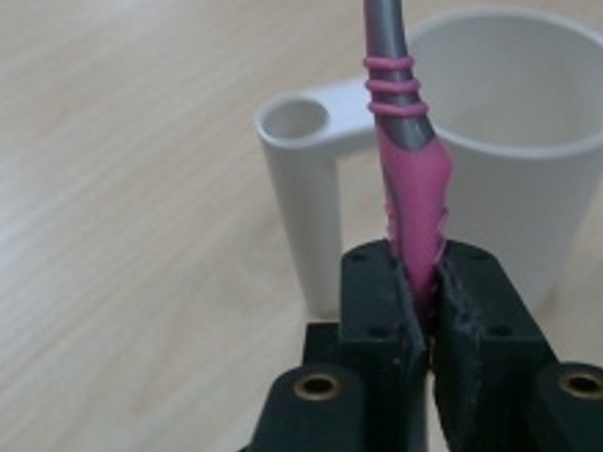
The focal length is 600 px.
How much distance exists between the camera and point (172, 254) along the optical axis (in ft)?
0.898

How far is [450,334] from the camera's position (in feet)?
0.291

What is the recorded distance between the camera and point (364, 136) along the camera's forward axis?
0.172m

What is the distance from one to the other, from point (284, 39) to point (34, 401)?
253mm

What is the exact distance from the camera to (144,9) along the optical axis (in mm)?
422

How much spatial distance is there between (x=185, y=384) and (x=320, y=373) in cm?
17.0

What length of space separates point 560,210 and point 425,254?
4.00 inches

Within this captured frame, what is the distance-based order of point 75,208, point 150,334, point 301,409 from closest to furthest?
point 301,409 → point 150,334 → point 75,208

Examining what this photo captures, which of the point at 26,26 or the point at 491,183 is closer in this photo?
the point at 491,183

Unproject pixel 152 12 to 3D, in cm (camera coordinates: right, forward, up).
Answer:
(-9.8, 42.0, 14.3)

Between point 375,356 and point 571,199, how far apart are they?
0.127 metres

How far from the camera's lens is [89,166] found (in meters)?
0.321

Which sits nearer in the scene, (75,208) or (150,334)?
(150,334)

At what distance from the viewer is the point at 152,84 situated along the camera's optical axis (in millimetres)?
364

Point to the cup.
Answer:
[499, 141]

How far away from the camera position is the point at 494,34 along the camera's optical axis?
0.210 meters

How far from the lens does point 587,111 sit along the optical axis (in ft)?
0.660

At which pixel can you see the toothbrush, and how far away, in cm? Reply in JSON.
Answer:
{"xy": [408, 141], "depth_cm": 9.0}

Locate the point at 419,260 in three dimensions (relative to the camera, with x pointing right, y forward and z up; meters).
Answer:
(0.020, 0.098, -0.006)
